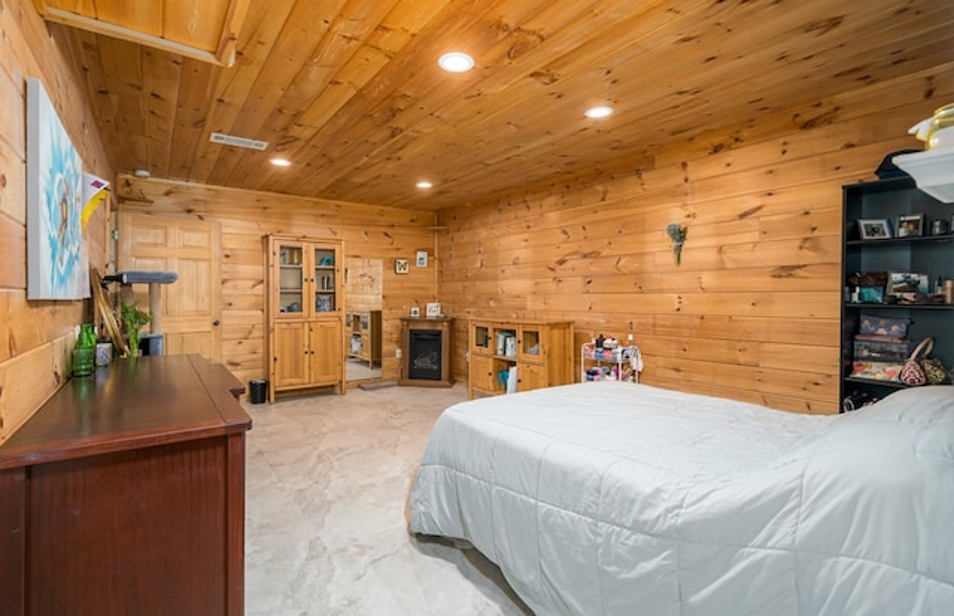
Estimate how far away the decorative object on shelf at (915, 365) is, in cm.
238.5
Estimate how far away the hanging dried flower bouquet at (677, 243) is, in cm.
368.0
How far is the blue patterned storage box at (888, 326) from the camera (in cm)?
261.9
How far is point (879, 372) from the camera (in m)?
2.55
